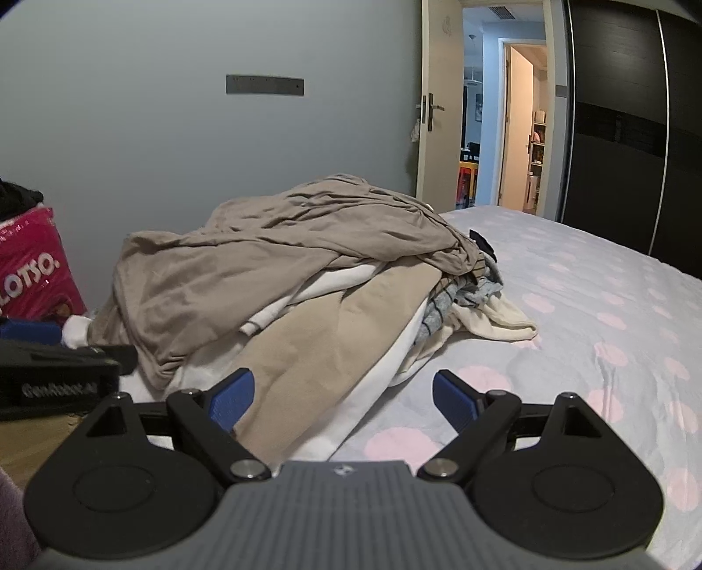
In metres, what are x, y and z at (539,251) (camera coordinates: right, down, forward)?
(0.587, -0.133, 0.867)

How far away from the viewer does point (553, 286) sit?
25.37 inches

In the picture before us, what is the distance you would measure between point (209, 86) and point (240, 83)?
150 millimetres

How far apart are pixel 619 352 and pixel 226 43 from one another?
172.3 cm

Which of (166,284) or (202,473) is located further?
(166,284)

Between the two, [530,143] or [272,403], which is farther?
[530,143]

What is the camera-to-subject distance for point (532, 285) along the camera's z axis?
0.64 m

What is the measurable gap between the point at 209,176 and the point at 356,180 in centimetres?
108.2

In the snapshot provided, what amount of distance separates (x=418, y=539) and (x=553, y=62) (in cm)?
273.0

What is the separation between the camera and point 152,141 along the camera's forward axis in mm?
1086

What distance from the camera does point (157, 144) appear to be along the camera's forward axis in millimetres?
1104

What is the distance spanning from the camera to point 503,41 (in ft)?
8.05

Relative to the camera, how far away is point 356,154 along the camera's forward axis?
5.911 ft

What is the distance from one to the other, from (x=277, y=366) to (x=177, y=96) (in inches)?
53.79

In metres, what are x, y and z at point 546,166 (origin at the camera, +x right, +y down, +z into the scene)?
(1.465, -0.932, 1.929)

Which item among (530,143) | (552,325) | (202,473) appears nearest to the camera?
(202,473)

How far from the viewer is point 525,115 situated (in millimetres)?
3175

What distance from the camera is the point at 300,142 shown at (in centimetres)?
154.4

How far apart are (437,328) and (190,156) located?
130.8 cm

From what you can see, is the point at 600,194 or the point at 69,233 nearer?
the point at 69,233

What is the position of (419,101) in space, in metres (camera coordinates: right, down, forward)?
(0.519, -1.348, 1.960)

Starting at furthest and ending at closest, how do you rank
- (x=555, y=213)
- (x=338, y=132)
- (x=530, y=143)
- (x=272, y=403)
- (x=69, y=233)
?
(x=530, y=143) → (x=555, y=213) → (x=338, y=132) → (x=69, y=233) → (x=272, y=403)

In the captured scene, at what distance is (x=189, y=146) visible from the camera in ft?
3.93
